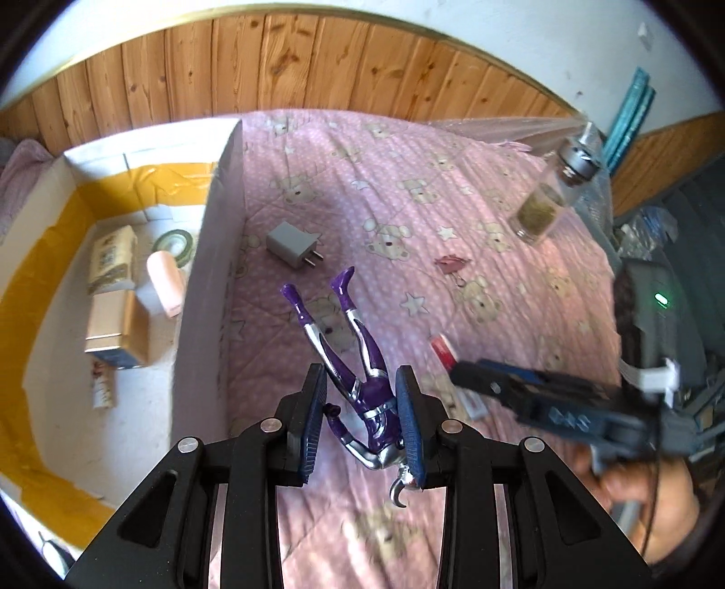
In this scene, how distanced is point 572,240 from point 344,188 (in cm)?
47.2

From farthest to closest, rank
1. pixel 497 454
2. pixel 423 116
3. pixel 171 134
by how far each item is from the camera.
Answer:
1. pixel 423 116
2. pixel 171 134
3. pixel 497 454

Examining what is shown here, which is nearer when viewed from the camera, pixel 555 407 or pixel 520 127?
pixel 555 407

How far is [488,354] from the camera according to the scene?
26.4cm

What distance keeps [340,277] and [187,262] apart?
7.43 inches

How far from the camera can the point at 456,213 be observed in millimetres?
373

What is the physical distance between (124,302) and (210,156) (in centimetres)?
15.0

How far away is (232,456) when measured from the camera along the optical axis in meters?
0.061

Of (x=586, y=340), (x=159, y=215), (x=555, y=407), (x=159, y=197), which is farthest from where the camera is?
(x=586, y=340)

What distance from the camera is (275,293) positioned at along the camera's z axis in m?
0.248

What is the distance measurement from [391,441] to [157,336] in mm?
214

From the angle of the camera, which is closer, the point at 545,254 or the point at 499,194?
the point at 545,254

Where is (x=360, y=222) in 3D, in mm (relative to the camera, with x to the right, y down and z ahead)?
(2, -91, 318)

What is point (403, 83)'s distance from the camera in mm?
436

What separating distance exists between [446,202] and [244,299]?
0.307 m

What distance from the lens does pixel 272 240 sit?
0.845 feet

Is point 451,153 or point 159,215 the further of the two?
point 451,153

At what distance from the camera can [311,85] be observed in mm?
410

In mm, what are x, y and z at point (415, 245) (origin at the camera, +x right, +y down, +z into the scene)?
(67, -65, 319)

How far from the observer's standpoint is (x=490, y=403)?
0.238 m

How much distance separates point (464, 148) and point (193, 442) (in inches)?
25.31

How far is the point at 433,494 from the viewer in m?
0.184

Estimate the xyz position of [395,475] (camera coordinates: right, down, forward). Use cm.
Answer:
(2.9, 13.8, 18.9)
